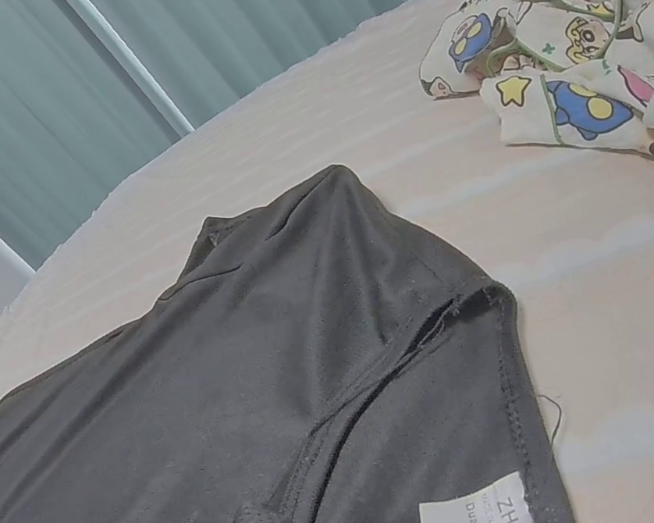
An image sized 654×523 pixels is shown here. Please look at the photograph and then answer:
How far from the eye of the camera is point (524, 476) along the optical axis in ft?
0.33

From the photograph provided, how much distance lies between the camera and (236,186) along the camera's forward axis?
1.558 feet

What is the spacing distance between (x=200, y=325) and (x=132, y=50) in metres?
1.61

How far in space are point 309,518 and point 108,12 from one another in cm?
180.0

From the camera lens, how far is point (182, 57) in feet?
4.72

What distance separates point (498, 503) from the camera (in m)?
0.10

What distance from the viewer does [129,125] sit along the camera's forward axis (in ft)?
5.28

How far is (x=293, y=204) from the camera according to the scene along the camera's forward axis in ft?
0.83

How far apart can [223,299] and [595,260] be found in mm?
197

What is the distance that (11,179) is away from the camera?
1.77 metres

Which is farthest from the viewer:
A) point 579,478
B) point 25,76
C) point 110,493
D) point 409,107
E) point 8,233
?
point 8,233

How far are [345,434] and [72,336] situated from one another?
39.5cm

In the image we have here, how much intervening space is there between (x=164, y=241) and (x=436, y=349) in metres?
0.40

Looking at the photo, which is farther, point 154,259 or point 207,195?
point 207,195

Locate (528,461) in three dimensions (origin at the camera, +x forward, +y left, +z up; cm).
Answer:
(10.4, -6.0, -5.4)

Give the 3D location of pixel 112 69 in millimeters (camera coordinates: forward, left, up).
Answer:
(1457, 831, 822)

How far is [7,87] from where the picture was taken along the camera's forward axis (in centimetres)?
146.5

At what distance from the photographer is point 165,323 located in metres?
0.26

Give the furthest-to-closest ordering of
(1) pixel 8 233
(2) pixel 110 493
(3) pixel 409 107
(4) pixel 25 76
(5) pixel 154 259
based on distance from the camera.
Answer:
1. (1) pixel 8 233
2. (4) pixel 25 76
3. (5) pixel 154 259
4. (3) pixel 409 107
5. (2) pixel 110 493

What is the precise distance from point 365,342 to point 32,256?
2688 mm

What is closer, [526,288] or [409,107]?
[526,288]

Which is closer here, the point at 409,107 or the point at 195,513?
the point at 195,513

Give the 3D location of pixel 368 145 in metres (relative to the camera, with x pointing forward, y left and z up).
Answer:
(0.350, -0.037, 0.099)
